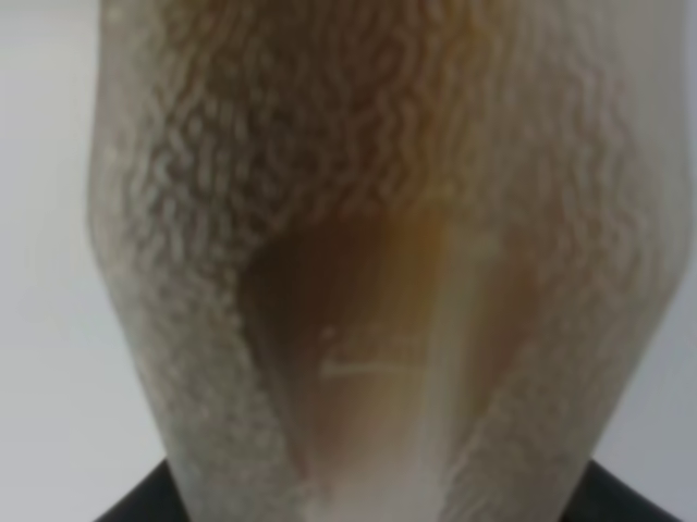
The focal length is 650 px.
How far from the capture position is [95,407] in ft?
0.860

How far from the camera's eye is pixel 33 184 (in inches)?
7.29

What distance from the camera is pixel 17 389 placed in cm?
22.5

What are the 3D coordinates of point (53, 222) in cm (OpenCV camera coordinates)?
(-8.7, -1.3, 19.7)

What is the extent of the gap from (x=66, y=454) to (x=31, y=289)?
93mm

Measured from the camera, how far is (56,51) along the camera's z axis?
16.9 centimetres

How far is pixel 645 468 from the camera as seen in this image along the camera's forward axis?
25.9cm

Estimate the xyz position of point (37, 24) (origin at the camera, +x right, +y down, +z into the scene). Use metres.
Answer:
(-0.076, -0.059, 0.163)

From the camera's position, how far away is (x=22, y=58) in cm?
16.5

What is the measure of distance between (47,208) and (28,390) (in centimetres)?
7.4

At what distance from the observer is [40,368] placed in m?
0.227

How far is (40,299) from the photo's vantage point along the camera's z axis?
0.210 m

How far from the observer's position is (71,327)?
0.226m

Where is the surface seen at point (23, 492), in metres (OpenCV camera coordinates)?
(-0.126, 0.089, 0.259)
